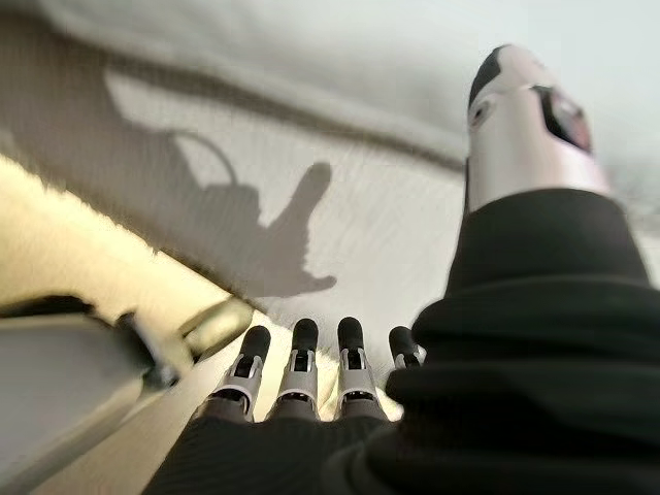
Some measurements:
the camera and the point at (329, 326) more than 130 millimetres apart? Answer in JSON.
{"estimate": true}
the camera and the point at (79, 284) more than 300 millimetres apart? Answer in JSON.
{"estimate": true}
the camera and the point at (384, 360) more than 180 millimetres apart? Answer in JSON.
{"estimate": true}
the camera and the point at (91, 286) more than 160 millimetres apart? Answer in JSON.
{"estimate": true}
